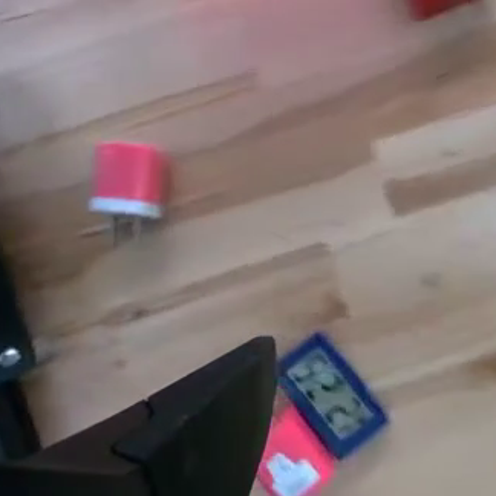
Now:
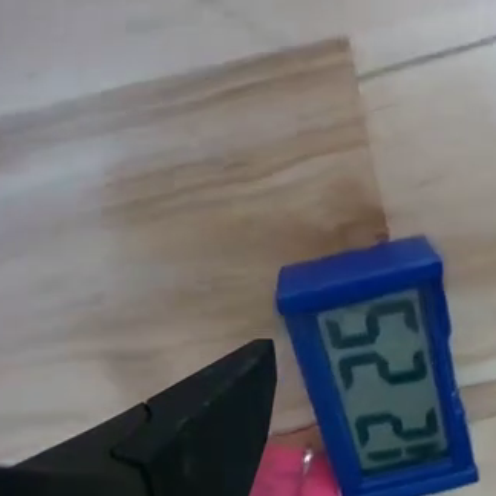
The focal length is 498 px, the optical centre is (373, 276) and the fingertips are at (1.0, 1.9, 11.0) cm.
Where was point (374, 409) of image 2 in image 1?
[330, 405]
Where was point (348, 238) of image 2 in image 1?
[328, 317]
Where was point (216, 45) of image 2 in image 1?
[276, 249]
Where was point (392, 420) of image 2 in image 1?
[342, 409]
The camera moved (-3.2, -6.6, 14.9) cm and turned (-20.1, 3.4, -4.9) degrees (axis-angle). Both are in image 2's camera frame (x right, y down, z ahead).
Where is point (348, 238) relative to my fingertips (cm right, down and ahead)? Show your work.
Match in image 1: (328, 317)
Lens distortion: small
With the camera's turn undone = (328, 317) rotated by (20.1, -3.4, 4.9) degrees = (300, 133)
Parallax in y = 133 - 238 = -105 px
Pixels from centre = 133 - 276 = -143 px
Depth = (focal length · move down - pixels from centre · move ahead) / parallax = (498 · (-6.6) - (-143) · 14.9) / (-105) = (-3286.8 - (-2130.7)) / (-105) = -1156.1 / (-105) = 11.0 cm
Right of the camera = (x - centre x) · depth / focal length = (348 - 373) · 11.0 / 498 = -0.6 cm
Down from the camera = (y - centre y) · depth / focal length = (238 - 276) · 11.0 / 498 = -0.8 cm
Offset = (right, down, depth) - fingertips = (-0.6, -0.8, 11.0) - (1.0, 1.9, 11.0) = (-1.6, -2.7, 0.0) cm
Between the fingers? no
